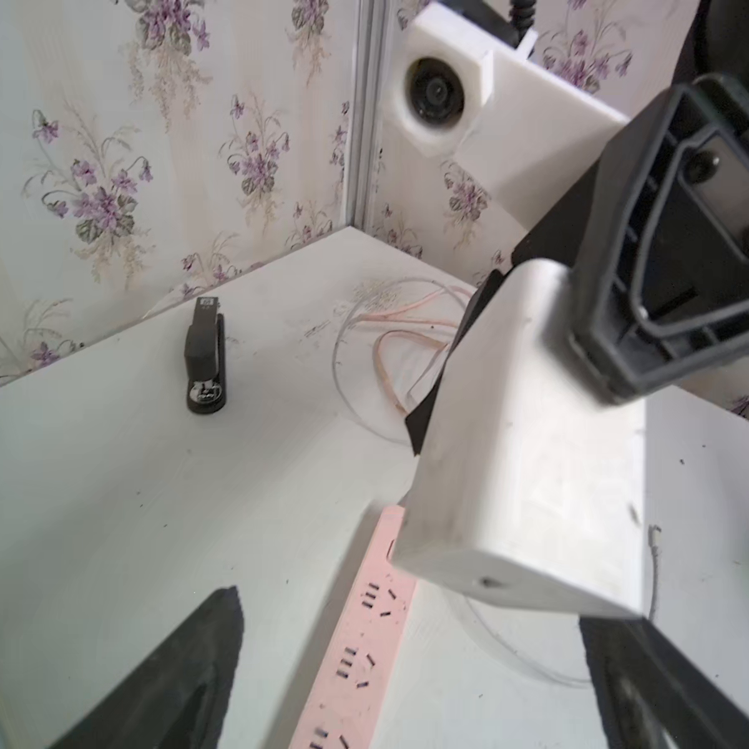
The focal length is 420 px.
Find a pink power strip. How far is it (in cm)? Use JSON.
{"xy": [337, 724], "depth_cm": 25.1}
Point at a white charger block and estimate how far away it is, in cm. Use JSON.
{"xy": [524, 528], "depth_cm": 6.4}
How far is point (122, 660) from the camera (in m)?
0.28
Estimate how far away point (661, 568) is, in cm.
39.7
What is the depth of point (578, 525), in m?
0.07
